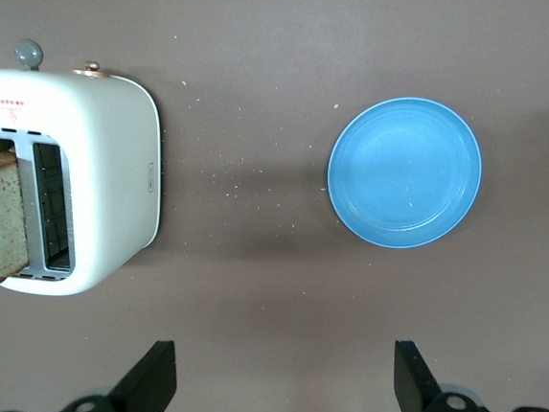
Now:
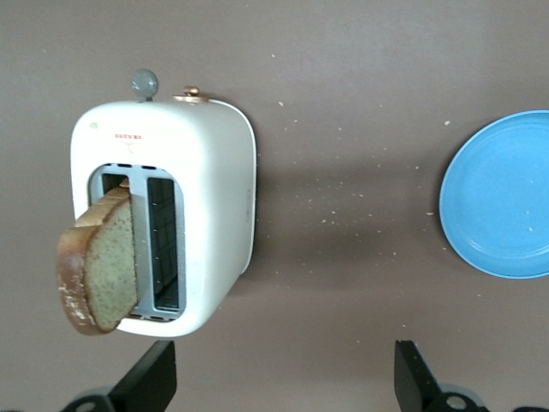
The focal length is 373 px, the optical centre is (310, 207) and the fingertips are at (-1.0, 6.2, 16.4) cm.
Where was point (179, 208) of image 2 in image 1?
[65, 173]
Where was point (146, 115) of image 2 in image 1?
[28, 83]
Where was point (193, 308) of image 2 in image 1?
[82, 267]
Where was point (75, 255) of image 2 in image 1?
out of view
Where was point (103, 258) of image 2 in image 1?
out of view
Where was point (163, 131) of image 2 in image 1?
[45, 99]
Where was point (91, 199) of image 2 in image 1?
out of view
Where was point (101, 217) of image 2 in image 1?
out of view
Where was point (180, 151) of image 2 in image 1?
[63, 119]
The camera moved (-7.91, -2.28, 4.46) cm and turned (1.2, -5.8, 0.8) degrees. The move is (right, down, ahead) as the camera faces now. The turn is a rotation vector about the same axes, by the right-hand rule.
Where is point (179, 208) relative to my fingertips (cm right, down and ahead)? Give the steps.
Match in image 1: (65, 173)
Lens distortion: small
With the camera's turn undone = (65, 173) rotated by (-1.2, 5.8, -0.8) degrees = (116, 186)
Shift in x = 116 - 179 = -63 px
Pixels from centre = 116 - 310 = -194 px
Depth = (focal length · move right - pixels from centre · move ahead) / shift = (373 · (-7.91) - (-194) · 4.46) / (-63) = (-2950.43 - (-865.24)) / (-63) = -2085.19 / (-63) = 33.1 cm
Right of the camera = (x - centre x) · depth / focal length = (179 - 310) · 33.1 / 373 = -11.6 cm
Down from the camera = (y - centre y) · depth / focal length = (208 - 207) · 33.1 / 373 = 0.1 cm
From the fingertips = (right, down, depth) - fingertips = (-11.6, 0.1, 33.1) - (-1.0, 6.2, 16.4) = (-10.6, -6.1, 16.7) cm
Between the fingers? no
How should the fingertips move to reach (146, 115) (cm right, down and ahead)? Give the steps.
Match in image 1: (28, 83)
Lens distortion: small
With the camera's turn undone = (28, 83) rotated by (-1.2, 5.8, -0.8) degrees = (83, 103)
Shift in x = 83 - 146 = -63 px
Pixels from centre = 83 - 310 = -227 px
Depth = (focal length · move right - pixels from centre · move ahead) / shift = (373 · (-7.91) - (-227) · 4.46) / (-63) = (-2950.43 - (-1012.42)) / (-63) = -1938.01 / (-63) = 30.8 cm
Right of the camera ≈ -13.7 cm
Down from the camera ≈ -7.7 cm
From the fingertips = (right, down, depth) - fingertips = (-13.7, -7.7, 30.8) - (-1.0, 6.2, 16.4) = (-12.7, -13.9, 14.4) cm
Between the fingers? no
